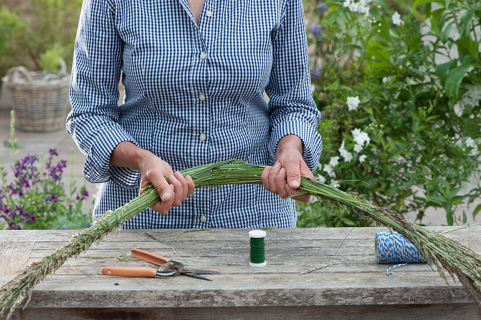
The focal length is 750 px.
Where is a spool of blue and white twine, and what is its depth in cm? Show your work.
Location: (395, 250)
Edge pixels: (374, 241), (426, 262)
Size in the image = √((426 − 374)² + (262 − 241)²) = 56 px
Physical size ≈ 8.9 cm
Distance from the camera = focal length × physical size / size in the image = 750 × 8.9 / 56 = 119.2 cm
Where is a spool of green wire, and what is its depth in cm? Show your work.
Location: (257, 248)
Edge pixels: (256, 230), (257, 266)
Size in the image = √((257 − 256)² + (266 − 230)²) = 36 px
Physical size ≈ 5.9 cm
Distance from the camera = focal length × physical size / size in the image = 750 × 5.9 / 36 = 122.9 cm
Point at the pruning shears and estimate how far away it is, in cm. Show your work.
Location: (152, 272)
Edge pixels: (103, 267), (219, 273)
Size in the image = √((219 − 103)² + (273 − 267)²) = 116 px
Physical size ≈ 18.0 cm
Distance from the camera = focal length × physical size / size in the image = 750 × 18.0 / 116 = 116.4 cm
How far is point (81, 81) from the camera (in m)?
1.339
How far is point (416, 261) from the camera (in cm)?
121.8
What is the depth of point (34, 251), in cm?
126.5
